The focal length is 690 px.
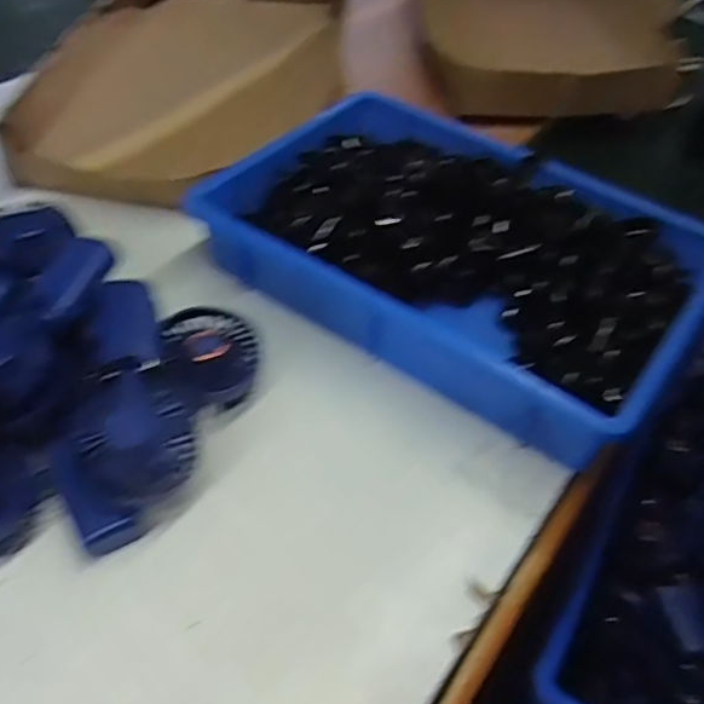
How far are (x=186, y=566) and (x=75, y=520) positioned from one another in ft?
0.270

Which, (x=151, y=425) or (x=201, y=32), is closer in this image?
(x=151, y=425)

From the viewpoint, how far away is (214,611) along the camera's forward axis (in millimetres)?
455

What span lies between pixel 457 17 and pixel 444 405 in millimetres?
1131

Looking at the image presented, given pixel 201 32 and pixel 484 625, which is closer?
pixel 484 625

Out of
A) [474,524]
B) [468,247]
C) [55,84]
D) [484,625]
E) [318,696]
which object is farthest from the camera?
[55,84]

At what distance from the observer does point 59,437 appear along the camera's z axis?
0.494 meters

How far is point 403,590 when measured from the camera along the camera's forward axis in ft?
1.528

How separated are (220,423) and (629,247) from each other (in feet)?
1.305

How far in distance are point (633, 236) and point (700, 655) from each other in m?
0.432

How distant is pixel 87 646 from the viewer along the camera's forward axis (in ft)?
1.424

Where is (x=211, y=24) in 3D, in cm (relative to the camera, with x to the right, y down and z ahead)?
(-21.2, -49.2, 109.1)

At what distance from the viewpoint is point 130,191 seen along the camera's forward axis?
2.505 ft

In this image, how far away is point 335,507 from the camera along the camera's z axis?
53.1 centimetres

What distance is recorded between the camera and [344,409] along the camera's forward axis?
1.947 ft

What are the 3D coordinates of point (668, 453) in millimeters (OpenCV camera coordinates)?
(399, 127, 850)

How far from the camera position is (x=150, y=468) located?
473 mm

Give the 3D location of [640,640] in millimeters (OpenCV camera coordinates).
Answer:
(309, 309, 710)

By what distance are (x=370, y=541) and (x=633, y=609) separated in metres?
0.387

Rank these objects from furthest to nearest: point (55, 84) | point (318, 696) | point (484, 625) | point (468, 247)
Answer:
point (55, 84) > point (468, 247) > point (484, 625) > point (318, 696)

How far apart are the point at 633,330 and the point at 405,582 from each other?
0.944 feet

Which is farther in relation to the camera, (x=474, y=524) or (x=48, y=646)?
(x=474, y=524)

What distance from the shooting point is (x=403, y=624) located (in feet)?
1.478
